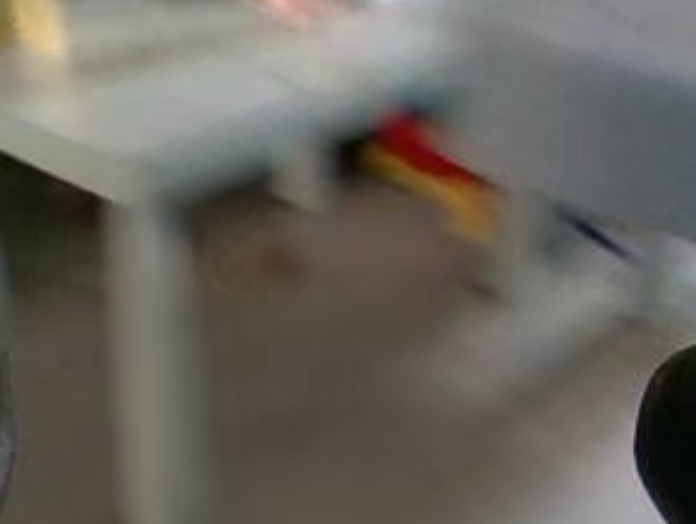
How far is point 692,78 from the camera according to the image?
0.291 metres

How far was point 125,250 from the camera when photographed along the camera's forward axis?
95.5 centimetres

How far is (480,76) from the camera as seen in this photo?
0.318 metres

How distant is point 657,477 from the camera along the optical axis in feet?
0.332

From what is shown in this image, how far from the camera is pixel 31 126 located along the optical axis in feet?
3.188

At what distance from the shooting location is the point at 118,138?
0.939 m

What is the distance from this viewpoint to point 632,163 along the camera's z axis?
29.1 cm

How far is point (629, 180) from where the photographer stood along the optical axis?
0.292 metres

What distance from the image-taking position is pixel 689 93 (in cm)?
28.6
